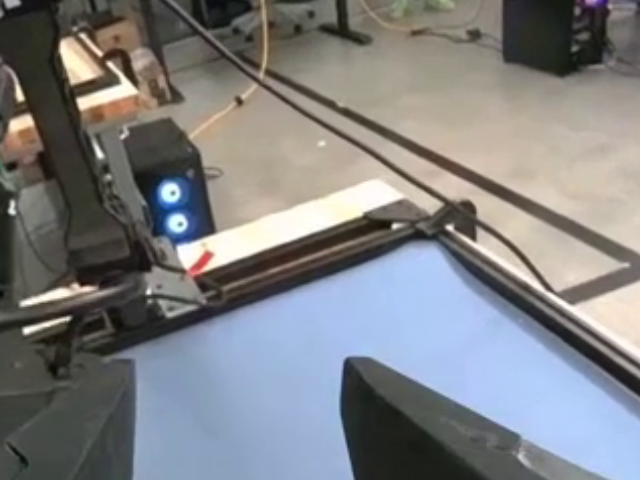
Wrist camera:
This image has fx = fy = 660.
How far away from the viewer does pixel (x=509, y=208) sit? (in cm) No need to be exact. 254 centimetres.
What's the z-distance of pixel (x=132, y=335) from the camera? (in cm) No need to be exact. 71 centimetres.
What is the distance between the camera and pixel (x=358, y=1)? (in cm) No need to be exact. 524 centimetres.
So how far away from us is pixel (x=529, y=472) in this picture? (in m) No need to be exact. 0.07 metres.
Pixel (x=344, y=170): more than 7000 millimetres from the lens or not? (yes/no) No.
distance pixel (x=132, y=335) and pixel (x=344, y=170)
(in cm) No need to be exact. 232 centimetres.
